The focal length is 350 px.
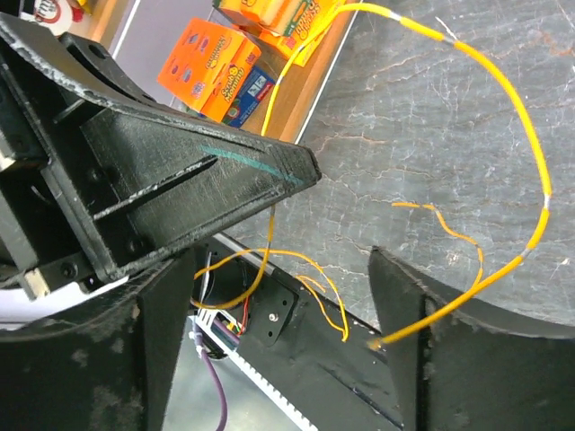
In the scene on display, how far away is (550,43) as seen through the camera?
0.31m

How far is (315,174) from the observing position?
12.1 centimetres

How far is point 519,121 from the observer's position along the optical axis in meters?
0.31

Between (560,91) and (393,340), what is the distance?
32.5 cm

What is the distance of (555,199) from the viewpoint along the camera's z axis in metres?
0.28

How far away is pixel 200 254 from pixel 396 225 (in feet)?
0.86

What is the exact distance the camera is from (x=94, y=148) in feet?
0.44

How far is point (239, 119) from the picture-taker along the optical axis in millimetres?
510

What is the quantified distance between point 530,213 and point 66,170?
0.33 m

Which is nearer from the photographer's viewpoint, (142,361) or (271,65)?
(142,361)

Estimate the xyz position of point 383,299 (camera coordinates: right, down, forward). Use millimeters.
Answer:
(27, 23, 97)

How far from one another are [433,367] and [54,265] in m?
0.12

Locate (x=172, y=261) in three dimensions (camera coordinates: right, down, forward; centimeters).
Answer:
(-4.1, 1.6, 12.5)

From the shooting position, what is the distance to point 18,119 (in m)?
0.12

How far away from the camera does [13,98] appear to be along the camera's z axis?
11.9 centimetres

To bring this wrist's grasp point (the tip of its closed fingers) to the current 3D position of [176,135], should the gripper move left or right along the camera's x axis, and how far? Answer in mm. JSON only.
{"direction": "left", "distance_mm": 37}

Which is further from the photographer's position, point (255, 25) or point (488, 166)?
point (255, 25)

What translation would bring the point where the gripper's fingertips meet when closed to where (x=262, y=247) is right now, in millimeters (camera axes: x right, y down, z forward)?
(-28, 22, 307)

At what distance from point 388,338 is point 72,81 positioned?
129 mm

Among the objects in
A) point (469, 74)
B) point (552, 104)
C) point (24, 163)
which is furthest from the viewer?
point (469, 74)

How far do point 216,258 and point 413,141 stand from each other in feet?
0.94

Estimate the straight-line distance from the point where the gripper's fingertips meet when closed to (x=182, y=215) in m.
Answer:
0.04

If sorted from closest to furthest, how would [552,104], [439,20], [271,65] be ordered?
[552,104]
[439,20]
[271,65]

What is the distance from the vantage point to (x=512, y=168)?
0.30 m

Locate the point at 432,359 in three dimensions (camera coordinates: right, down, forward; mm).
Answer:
(28, 27, 66)

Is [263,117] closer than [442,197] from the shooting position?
No

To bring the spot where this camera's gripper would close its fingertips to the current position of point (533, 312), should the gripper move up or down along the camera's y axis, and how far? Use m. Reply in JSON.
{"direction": "down", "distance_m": 0.057}
